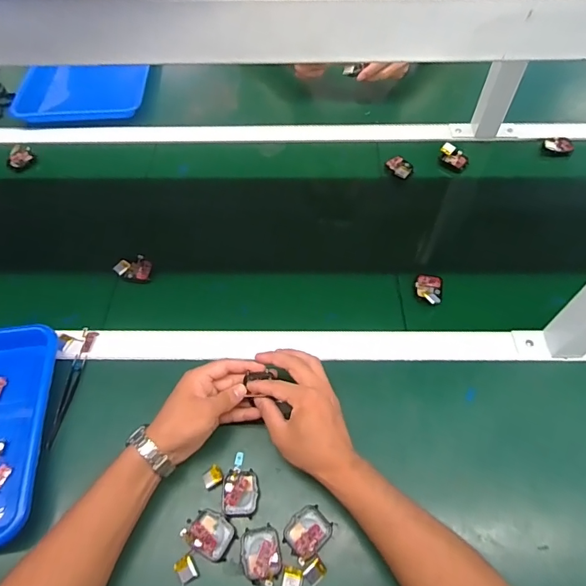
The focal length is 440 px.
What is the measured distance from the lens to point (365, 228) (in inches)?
50.50

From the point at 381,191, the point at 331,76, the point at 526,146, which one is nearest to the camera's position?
the point at 526,146

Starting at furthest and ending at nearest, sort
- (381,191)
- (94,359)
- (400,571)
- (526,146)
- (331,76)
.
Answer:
(381,191) → (331,76) → (526,146) → (94,359) → (400,571)

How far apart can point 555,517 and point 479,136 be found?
604mm

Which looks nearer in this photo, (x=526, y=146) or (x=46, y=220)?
(x=526, y=146)

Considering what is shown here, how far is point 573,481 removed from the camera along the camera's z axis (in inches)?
18.84

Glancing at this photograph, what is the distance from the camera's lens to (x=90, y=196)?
1288 mm

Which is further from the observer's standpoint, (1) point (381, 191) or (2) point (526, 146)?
(1) point (381, 191)

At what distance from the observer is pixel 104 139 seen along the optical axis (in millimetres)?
849

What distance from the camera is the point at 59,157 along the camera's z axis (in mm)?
792

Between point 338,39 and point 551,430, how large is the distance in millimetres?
477

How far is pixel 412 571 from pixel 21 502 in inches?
15.22

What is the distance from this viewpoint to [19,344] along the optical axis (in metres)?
0.546

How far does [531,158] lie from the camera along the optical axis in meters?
0.788

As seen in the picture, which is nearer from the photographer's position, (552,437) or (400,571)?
(400,571)

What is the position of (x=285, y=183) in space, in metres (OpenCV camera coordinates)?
(-0.021, -0.311, 1.245)

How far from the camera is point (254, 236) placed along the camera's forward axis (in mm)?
1313

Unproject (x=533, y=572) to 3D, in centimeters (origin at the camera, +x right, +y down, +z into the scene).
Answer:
(23.5, 27.4, 42.9)

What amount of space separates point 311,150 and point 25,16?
57.6 centimetres

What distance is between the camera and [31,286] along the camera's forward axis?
0.625 m

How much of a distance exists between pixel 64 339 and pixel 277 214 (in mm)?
814

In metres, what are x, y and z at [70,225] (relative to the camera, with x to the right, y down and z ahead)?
(-0.648, -0.196, 1.275)

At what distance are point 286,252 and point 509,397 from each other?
0.892 metres
